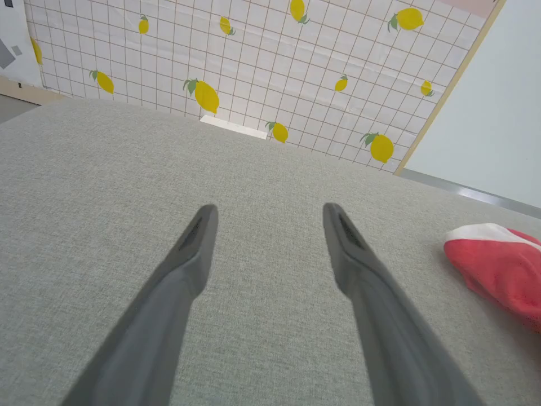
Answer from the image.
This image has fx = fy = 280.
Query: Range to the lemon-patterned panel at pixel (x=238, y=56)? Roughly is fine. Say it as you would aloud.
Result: seventy-six centimetres
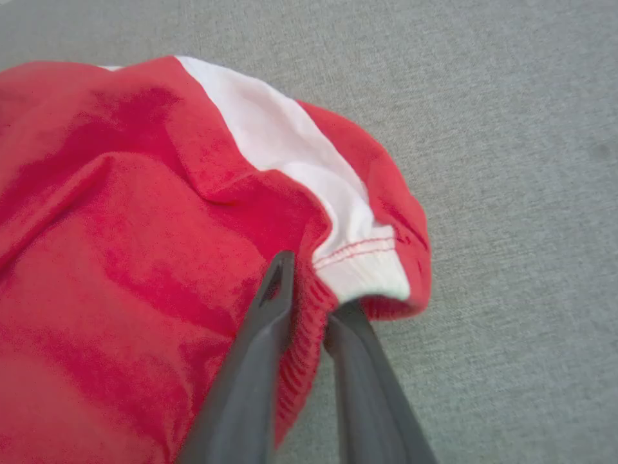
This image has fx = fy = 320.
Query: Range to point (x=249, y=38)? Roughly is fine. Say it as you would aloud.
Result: seventeen centimetres
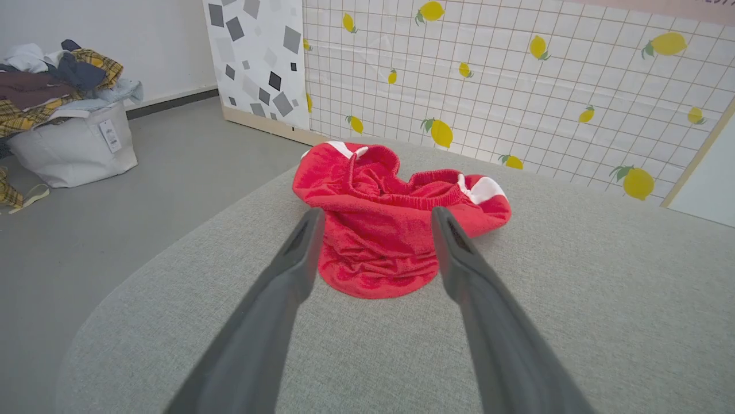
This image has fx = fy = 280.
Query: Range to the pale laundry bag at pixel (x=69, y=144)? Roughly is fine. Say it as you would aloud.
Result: eighty-nine centimetres
